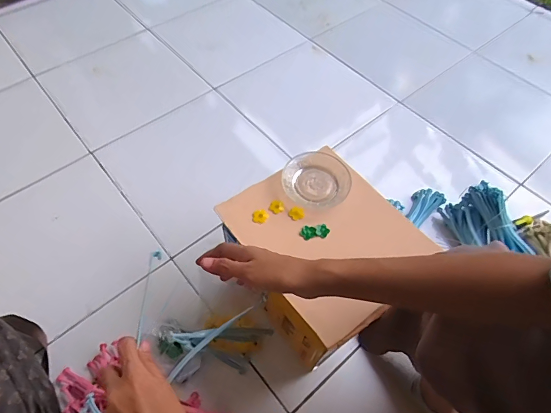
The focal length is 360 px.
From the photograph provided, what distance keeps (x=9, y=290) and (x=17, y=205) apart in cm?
19.4

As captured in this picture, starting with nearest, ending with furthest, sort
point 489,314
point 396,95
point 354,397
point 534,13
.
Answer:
point 489,314 → point 354,397 → point 534,13 → point 396,95

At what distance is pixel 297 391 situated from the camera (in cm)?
69.8

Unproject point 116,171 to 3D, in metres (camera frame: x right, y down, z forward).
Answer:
(-0.445, -0.097, 1.011)

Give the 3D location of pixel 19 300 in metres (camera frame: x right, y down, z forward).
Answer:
(-0.580, 0.213, 0.820)

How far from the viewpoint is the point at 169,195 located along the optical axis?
3.510ft

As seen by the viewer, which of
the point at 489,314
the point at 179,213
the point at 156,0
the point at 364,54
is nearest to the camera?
the point at 489,314

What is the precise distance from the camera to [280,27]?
1291 mm

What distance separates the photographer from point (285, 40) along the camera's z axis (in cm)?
137.9

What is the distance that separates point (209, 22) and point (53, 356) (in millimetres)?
1197

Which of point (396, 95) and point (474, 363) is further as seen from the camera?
point (396, 95)

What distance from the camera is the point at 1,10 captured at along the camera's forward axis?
1.223m

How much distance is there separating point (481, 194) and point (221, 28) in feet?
3.610

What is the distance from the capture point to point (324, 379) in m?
0.682

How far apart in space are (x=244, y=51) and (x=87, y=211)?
2.977 feet

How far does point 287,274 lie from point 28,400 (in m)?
0.502

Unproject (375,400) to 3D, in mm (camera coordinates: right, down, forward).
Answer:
(179, 349, 650)

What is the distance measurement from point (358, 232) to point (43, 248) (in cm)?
75.0

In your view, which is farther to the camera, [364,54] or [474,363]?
[364,54]

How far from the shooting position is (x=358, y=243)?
0.561 metres

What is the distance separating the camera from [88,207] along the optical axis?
0.909m

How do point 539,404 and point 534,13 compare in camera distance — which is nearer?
point 539,404

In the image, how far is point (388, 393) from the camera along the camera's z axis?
2.135 ft
